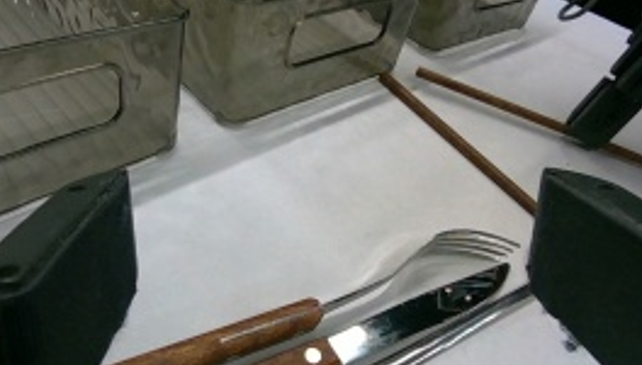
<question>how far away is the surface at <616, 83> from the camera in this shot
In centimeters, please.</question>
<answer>32.3 centimeters</answer>
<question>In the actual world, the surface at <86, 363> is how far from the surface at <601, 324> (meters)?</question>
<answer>0.078 meters</answer>
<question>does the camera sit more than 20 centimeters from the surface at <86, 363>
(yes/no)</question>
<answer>no</answer>
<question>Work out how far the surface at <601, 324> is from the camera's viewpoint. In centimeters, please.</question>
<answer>8.3 centimeters</answer>
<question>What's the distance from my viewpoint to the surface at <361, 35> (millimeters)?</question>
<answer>343 millimeters</answer>
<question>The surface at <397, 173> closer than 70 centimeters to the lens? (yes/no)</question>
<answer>yes</answer>
